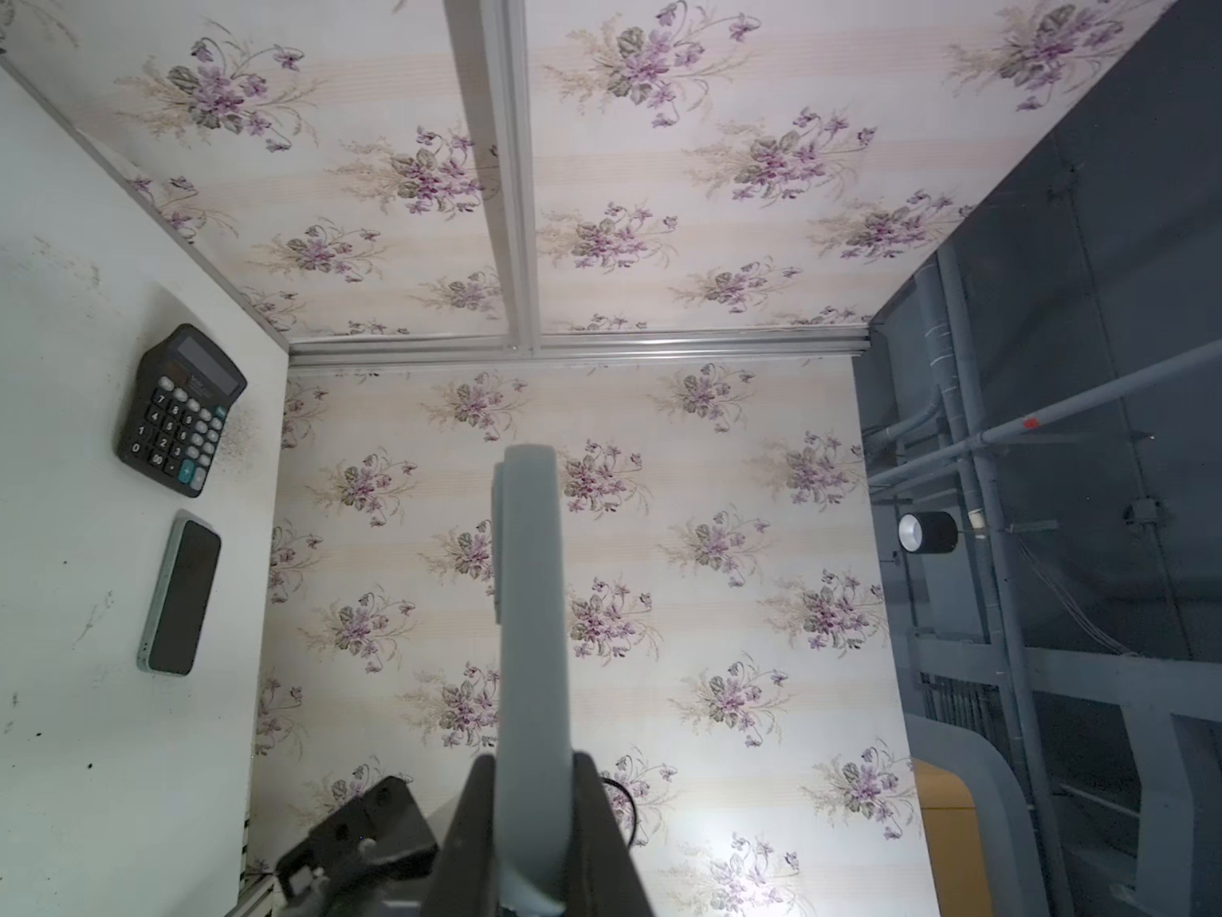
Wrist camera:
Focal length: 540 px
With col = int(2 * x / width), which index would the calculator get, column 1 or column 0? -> column 0
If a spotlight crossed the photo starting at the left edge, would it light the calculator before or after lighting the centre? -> before
